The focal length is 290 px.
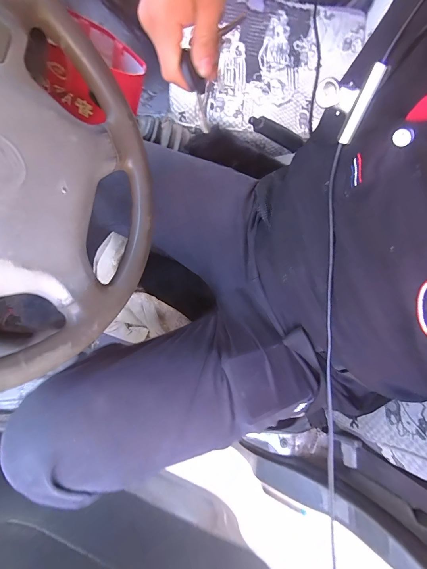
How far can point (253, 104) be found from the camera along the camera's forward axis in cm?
63.8

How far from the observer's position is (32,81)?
25.3 centimetres

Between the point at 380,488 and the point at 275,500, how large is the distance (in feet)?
1.009

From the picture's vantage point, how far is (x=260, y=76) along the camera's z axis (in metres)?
0.660

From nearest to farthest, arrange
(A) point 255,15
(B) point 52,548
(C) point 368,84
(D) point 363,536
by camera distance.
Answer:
(C) point 368,84, (B) point 52,548, (D) point 363,536, (A) point 255,15

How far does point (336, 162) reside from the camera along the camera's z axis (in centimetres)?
23.8

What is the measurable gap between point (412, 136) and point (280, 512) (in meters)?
0.810

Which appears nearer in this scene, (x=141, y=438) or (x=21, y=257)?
(x=21, y=257)

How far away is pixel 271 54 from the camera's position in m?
0.677

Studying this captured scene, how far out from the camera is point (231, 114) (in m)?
0.633

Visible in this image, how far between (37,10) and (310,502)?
887 mm

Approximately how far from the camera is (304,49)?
683 millimetres

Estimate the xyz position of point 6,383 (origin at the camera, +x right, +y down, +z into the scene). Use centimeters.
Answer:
(-16.5, 7.9, 22.7)

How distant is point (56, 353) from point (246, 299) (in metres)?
0.247

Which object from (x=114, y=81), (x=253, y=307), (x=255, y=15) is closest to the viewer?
(x=114, y=81)

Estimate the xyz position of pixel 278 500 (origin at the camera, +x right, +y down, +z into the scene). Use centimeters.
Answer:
(15.7, 51.9, 68.6)

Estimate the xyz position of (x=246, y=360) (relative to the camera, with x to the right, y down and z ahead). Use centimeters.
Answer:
(4.0, 9.2, 34.5)

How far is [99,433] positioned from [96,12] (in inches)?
44.71

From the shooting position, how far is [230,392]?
0.321 metres

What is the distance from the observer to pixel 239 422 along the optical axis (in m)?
0.317

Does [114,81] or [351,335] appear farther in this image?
[114,81]

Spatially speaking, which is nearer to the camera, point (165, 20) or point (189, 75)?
point (165, 20)

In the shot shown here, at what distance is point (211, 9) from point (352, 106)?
0.488 feet
